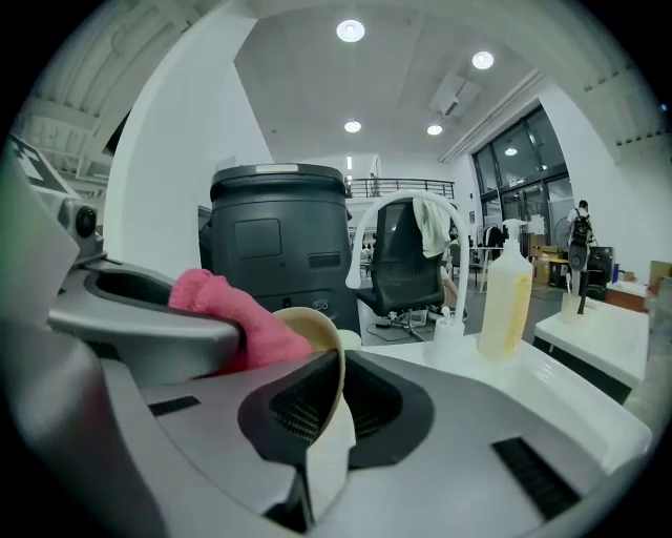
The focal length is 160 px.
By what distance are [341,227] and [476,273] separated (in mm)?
3492

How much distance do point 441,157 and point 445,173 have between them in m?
0.726

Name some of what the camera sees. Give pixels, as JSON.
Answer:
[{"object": "bowl", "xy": [310, 339]}]

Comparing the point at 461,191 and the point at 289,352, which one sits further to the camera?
the point at 461,191

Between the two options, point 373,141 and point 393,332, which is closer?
point 393,332

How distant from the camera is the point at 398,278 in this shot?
0.859 metres

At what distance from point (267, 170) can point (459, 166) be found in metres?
7.856

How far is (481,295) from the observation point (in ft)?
7.033

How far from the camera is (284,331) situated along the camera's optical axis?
0.094m

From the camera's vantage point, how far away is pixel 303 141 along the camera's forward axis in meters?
4.612

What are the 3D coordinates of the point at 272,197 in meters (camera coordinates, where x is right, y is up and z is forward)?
(-0.225, 0.251, 0.488)

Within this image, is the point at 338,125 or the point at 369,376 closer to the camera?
the point at 369,376

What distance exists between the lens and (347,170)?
5597 mm

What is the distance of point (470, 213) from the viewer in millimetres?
4982

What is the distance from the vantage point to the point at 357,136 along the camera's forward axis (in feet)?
15.207

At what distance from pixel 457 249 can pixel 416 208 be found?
2.486 m

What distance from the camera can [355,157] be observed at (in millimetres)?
5341

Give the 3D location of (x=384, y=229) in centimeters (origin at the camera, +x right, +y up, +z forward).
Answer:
(22.6, 20.2, 74.7)
